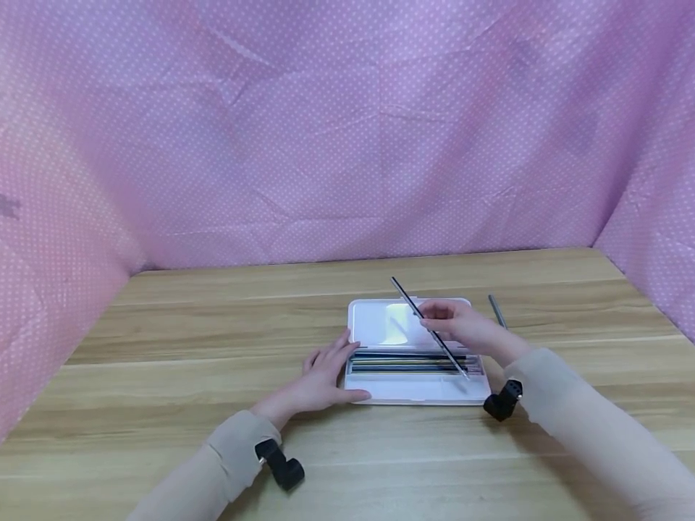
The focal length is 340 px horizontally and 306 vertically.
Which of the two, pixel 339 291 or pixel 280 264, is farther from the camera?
pixel 280 264

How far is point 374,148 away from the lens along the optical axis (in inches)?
22.77

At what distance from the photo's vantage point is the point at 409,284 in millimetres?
648

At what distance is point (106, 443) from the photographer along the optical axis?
448mm

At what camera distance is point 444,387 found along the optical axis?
0.470 m

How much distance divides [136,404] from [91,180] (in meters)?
0.448

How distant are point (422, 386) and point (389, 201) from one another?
0.356 meters

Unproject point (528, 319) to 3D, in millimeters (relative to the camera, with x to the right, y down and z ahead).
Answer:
(305, 110, 553)

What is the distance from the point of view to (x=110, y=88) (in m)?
0.527

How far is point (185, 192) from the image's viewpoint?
0.649 m

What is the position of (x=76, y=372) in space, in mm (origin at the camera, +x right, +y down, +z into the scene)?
(-431, 199, 551)

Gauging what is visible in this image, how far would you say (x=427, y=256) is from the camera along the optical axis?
28.95 inches

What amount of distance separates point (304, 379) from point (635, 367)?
0.476m

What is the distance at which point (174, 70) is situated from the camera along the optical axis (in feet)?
1.746

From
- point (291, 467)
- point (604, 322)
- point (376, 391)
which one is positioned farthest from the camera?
point (604, 322)

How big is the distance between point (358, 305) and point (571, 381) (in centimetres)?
31.3

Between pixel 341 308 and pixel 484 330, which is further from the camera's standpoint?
pixel 341 308

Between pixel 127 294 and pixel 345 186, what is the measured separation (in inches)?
19.58

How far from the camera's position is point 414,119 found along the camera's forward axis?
1.733ft

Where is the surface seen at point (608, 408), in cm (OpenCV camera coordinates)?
(24.9, 15.7, 31.1)

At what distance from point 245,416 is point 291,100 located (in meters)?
0.526

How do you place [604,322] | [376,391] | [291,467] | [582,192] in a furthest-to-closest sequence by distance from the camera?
[582,192] > [604,322] > [376,391] > [291,467]

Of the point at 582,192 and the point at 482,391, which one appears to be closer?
the point at 482,391
